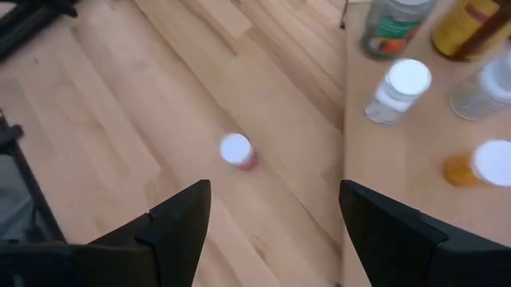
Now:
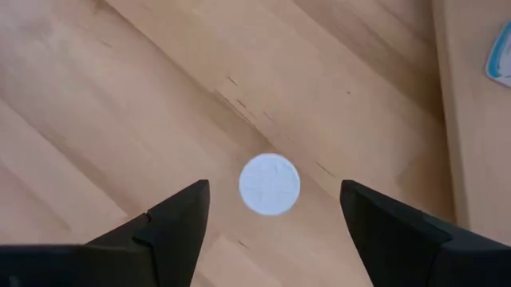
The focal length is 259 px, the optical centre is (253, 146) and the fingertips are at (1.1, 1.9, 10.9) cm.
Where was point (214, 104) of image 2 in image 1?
[225, 116]
